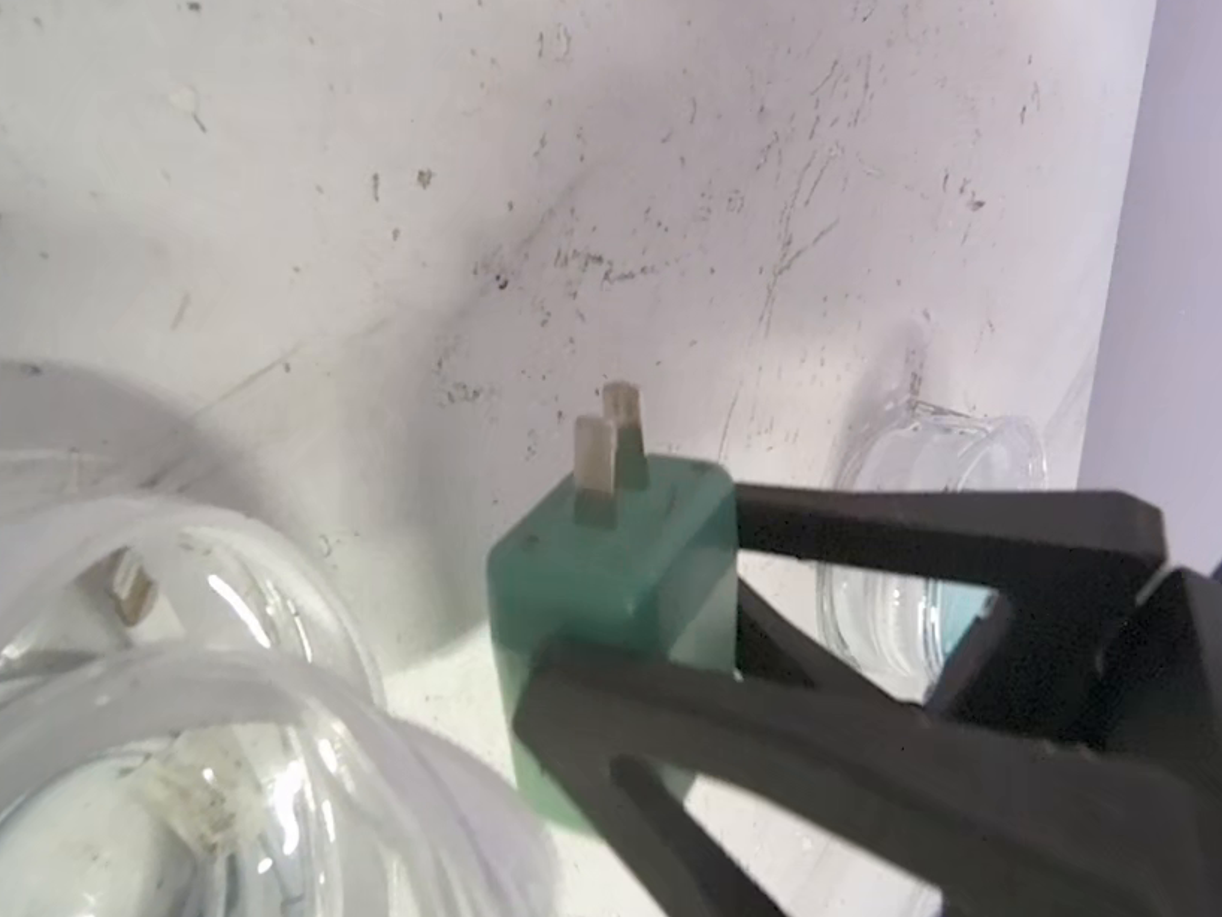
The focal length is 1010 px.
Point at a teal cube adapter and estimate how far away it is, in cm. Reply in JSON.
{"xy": [611, 565], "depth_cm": 14.0}
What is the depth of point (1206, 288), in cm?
64.0
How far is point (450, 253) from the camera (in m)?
0.17
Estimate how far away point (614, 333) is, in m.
0.21
